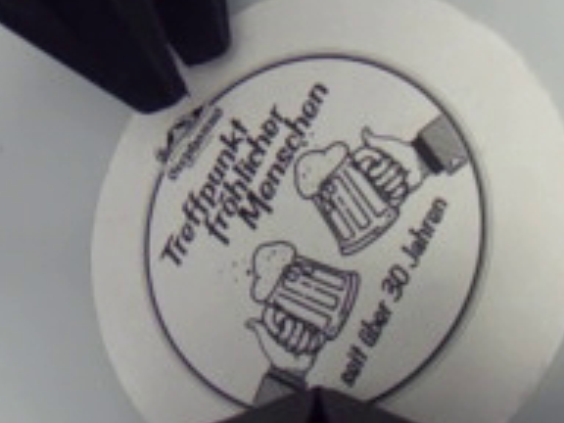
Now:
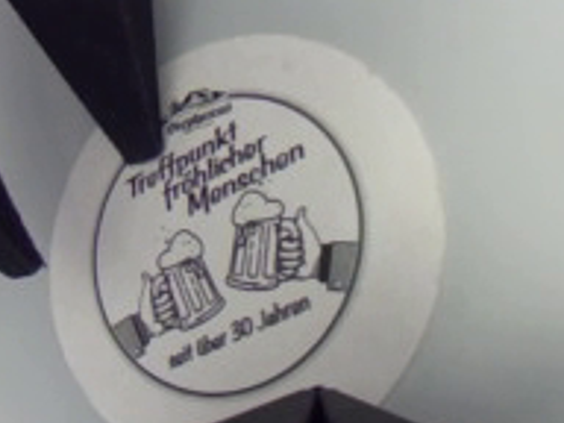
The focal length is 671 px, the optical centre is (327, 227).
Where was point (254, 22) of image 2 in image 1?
out of view
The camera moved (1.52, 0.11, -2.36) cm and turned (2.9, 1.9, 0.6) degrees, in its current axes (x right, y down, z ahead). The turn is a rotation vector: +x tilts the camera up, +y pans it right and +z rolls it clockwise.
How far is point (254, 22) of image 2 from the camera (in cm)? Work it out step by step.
In image 1: out of view, so can't triangulate
Estimated depth ≈ 15.9 cm
